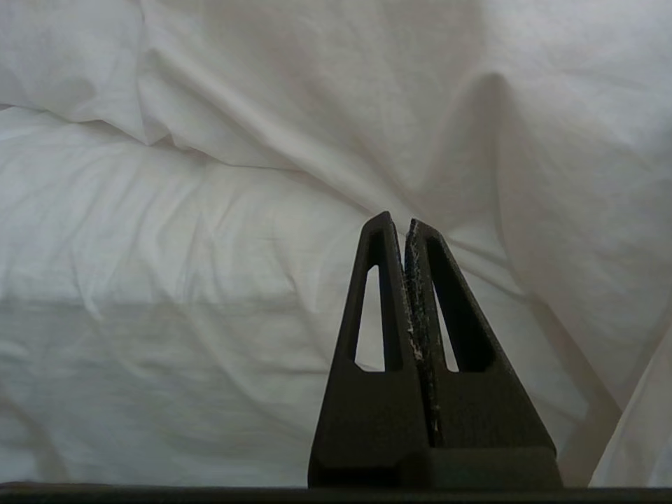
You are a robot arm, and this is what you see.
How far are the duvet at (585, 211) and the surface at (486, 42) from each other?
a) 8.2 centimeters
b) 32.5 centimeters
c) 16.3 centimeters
a
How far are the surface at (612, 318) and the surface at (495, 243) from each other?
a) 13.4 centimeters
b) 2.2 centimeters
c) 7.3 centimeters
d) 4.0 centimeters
c
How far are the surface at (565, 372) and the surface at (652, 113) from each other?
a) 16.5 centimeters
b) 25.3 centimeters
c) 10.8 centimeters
a
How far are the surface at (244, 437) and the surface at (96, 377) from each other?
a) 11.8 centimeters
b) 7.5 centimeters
a
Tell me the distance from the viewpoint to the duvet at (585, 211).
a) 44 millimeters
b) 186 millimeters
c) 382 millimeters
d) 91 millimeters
b
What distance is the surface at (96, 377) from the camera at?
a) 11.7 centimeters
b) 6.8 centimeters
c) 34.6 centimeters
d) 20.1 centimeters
c
